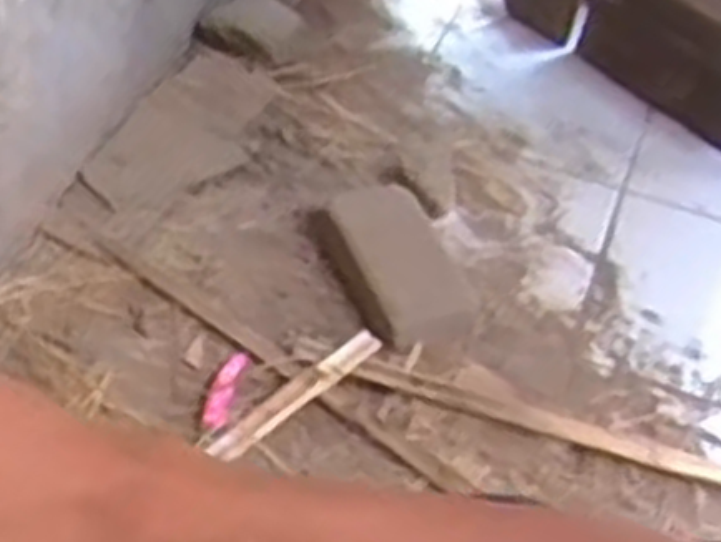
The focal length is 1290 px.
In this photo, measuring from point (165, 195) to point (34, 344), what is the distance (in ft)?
0.874

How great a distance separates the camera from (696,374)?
1.366 m

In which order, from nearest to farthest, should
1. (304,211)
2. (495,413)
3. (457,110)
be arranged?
(495,413)
(304,211)
(457,110)

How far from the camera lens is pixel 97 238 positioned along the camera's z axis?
4.606ft

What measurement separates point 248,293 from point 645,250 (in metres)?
0.461

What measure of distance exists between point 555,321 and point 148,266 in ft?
1.442

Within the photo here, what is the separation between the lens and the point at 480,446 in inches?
49.66

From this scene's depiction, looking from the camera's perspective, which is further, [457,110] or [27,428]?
[457,110]

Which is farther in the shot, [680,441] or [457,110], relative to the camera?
[457,110]

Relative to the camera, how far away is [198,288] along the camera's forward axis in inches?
54.19

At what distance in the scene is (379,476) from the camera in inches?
47.93

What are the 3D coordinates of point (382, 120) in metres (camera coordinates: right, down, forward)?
(0.028, -0.188, 1.611)

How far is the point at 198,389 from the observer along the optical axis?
1.265 m

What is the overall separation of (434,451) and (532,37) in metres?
0.729

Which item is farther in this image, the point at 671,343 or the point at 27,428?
the point at 671,343

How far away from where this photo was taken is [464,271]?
1.407m

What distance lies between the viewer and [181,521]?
0.396 metres

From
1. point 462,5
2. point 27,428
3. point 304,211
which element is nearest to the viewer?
point 27,428

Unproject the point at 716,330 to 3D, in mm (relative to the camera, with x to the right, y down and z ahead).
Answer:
(383, 63, 1411)

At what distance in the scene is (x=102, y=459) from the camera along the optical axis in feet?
1.272

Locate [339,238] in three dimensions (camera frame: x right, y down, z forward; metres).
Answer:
(-0.023, -0.035, 1.386)

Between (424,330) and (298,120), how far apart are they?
0.384m

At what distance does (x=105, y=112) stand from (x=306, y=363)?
433 mm
